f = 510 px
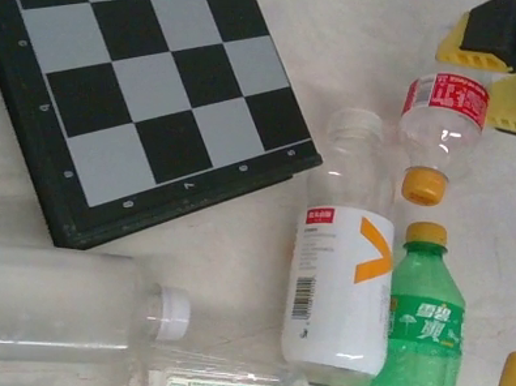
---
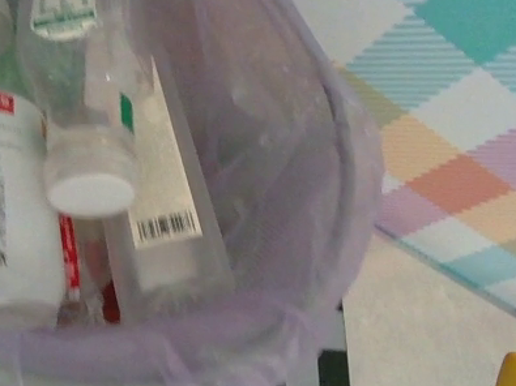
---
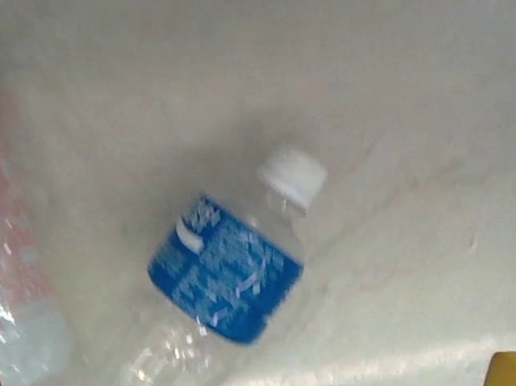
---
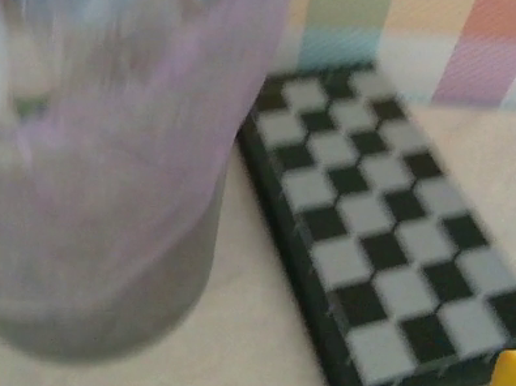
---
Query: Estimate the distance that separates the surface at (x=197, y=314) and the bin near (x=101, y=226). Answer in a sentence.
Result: The distance separating the surface at (x=197, y=314) and the bin near (x=101, y=226) is roughly 10.0 in.
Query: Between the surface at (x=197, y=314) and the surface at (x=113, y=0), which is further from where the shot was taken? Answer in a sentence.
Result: As for the surface at (x=113, y=0) and the surface at (x=197, y=314), the farther away is the surface at (x=197, y=314).
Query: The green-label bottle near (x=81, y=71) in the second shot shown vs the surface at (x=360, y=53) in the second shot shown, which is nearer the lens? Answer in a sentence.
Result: Out of the green-label bottle near (x=81, y=71) in the second shot shown and the surface at (x=360, y=53) in the second shot shown, closest to the camera is the green-label bottle near (x=81, y=71) in the second shot shown.
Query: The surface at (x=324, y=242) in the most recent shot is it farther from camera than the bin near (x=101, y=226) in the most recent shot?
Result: yes
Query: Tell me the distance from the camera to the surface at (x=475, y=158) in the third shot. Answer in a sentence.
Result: Seen from the camera, the surface at (x=475, y=158) in the third shot lies at a depth of 11.6 in.
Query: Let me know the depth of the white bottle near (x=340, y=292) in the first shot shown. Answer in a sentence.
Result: The distance between the camera and the white bottle near (x=340, y=292) in the first shot shown comes out to 12.4 in.
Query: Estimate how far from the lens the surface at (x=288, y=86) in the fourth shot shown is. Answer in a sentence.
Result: The picture puts the surface at (x=288, y=86) in the fourth shot shown at a depth of 22.2 in.
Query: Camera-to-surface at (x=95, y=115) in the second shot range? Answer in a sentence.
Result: Measured from the camera, the surface at (x=95, y=115) in the second shot is 9.1 in away.
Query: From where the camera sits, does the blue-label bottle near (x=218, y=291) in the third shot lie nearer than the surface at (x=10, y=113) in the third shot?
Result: yes
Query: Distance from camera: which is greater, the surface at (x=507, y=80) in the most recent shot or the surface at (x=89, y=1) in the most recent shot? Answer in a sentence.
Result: As for the surface at (x=507, y=80) in the most recent shot and the surface at (x=89, y=1) in the most recent shot, the farther away is the surface at (x=507, y=80) in the most recent shot.
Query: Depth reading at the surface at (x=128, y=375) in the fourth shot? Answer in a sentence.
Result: The surface at (x=128, y=375) in the fourth shot has a depth from the camera of 15.9 in.
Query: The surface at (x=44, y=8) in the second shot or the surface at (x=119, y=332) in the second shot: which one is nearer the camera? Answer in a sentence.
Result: Weighing the surface at (x=44, y=8) in the second shot against the surface at (x=119, y=332) in the second shot for camera distance, the nearer is the surface at (x=119, y=332) in the second shot.
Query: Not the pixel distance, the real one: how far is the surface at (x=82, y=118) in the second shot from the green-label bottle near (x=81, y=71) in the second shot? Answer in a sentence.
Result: The segment joining the surface at (x=82, y=118) in the second shot and the green-label bottle near (x=81, y=71) in the second shot has a length of 1.0 in.
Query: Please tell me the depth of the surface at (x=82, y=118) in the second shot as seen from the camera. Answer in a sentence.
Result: Seen from the camera, the surface at (x=82, y=118) in the second shot lies at a depth of 9.0 in.
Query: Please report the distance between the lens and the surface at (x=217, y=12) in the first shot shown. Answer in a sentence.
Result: The distance between the lens and the surface at (x=217, y=12) in the first shot shown is 13.7 in.
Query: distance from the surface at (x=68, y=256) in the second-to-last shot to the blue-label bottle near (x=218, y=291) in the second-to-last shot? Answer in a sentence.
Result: Measured point to point, the surface at (x=68, y=256) in the second-to-last shot and the blue-label bottle near (x=218, y=291) in the second-to-last shot are 4.0 in apart.
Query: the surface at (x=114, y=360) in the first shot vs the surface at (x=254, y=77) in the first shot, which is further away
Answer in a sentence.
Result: Comparing the surface at (x=114, y=360) in the first shot with the surface at (x=254, y=77) in the first shot, the object at greater depth is the surface at (x=254, y=77) in the first shot.
